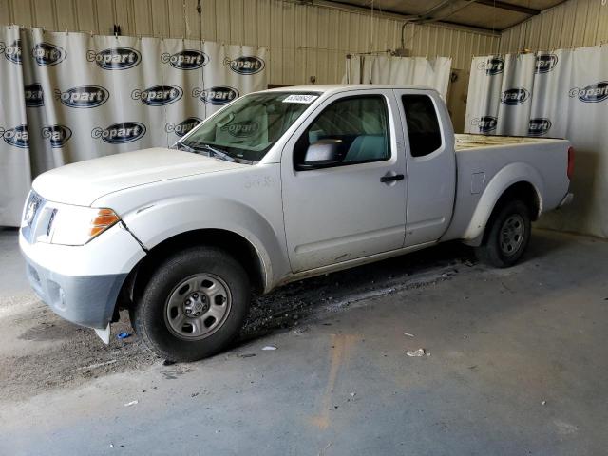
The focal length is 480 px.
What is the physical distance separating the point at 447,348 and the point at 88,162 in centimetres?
295

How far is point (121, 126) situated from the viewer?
6344 mm

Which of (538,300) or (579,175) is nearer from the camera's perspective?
(538,300)

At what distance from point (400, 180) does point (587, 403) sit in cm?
198

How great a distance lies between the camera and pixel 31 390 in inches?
113

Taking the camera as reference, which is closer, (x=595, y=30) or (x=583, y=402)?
(x=583, y=402)

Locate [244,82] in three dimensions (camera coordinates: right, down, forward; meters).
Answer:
(-0.85, -2.08, 6.88)

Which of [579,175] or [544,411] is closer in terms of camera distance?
[544,411]

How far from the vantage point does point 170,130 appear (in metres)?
6.62

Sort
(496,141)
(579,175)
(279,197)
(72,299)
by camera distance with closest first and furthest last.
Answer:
(72,299)
(279,197)
(496,141)
(579,175)

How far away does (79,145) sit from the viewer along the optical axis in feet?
20.4

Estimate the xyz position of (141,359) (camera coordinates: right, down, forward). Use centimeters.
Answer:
(-110, 89, 324)

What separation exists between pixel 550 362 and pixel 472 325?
65 cm

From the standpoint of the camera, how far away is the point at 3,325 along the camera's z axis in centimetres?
371

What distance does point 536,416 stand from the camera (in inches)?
106

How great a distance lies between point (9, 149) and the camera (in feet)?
19.4

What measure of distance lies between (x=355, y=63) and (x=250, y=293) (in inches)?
228

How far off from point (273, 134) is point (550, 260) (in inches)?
150

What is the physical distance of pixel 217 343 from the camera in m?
3.26

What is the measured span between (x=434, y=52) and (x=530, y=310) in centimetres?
771

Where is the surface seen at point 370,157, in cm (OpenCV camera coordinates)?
(52, -55, 377)

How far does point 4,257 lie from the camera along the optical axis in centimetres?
523

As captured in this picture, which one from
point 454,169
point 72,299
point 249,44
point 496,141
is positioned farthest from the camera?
point 249,44
